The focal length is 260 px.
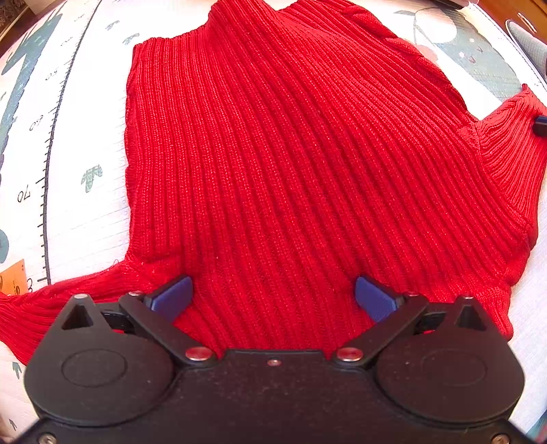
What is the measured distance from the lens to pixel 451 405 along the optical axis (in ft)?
0.108

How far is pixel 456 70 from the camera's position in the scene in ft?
0.605

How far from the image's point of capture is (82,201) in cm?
14.8

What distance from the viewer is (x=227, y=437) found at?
0.112 feet
